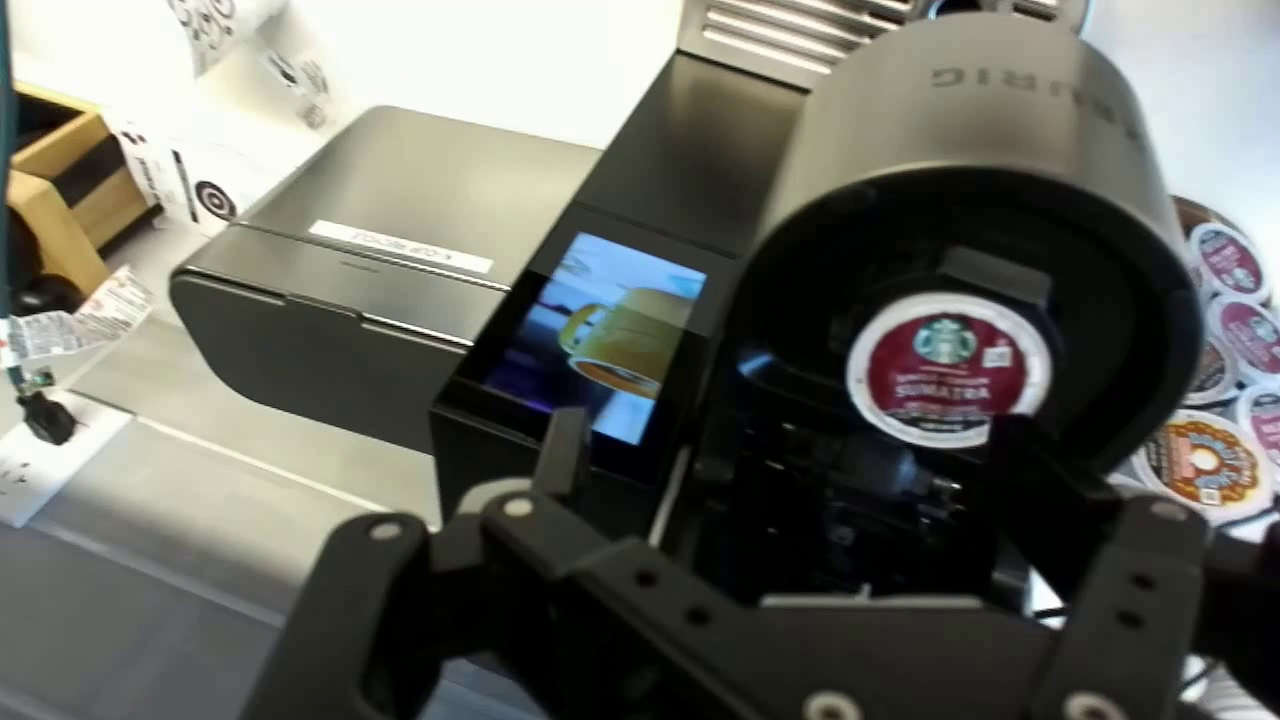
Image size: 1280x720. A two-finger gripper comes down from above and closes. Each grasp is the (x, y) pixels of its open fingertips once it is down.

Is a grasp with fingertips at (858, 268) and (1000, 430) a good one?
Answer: Yes

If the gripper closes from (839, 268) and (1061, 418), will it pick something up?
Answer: Yes

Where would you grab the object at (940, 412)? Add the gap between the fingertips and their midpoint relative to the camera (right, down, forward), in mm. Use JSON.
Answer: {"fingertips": [[812, 319], [1092, 386]], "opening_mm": 76, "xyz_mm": [85, -3, 205]}

